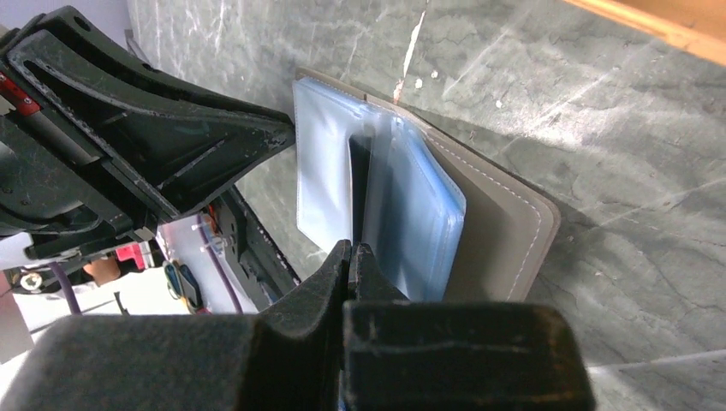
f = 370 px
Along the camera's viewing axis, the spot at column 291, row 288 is 12.5 inches out.
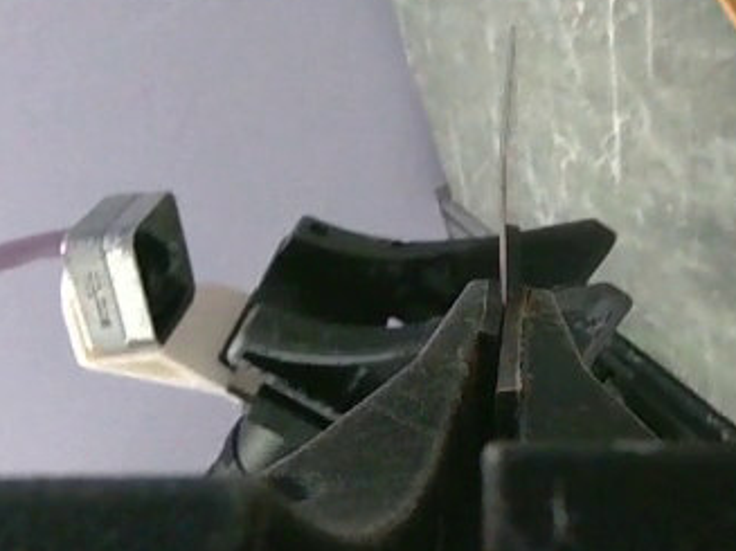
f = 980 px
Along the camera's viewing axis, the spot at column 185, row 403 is 31.8 inches out.
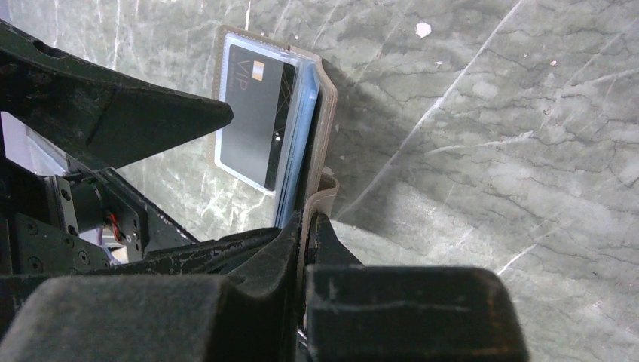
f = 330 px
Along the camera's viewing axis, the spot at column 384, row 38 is 6.4 inches out.
